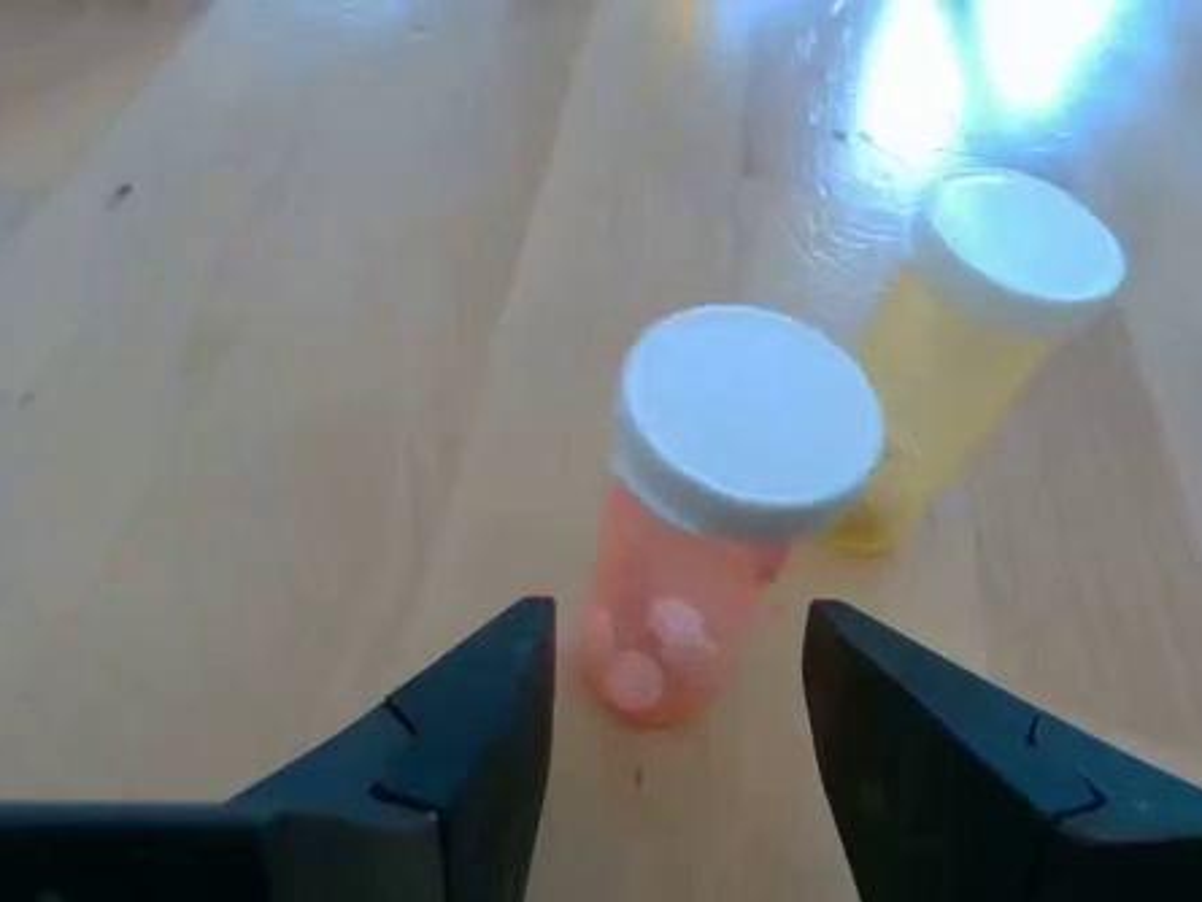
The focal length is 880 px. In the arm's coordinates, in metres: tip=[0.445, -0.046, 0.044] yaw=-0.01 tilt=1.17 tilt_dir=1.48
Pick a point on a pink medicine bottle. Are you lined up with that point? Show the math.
Pink medicine bottle: at (676, 600)
Going straight down, the gripper lands at: (684, 646)
Gap right in the image ≈ -0.003 m
Gap up in the image ≈ 0.000 m
Image right, in the arm's axes = (cos(yaw), sin(yaw)) = (cos(-0.01), sin(-0.01)) = (1.000, -0.010)
Image up, in the arm's axes = (-sin(yaw), cos(yaw)) = (0.010, 1.000)
Move = gap right · image right + gap up · image up = -0.003 · (1.000, -0.010) + 0.000 · (0.010, 1.000) = (-0.003, 0.000) m
New position = tip + move = (0.445, -0.046) + (-0.003, 0.000) = (0.442, -0.046) m
Length of the move = √((-0.003)² + 0.000²) = 0.003 m
Lined up (within 0.02 m)? 0.003 < 0.02, so yes
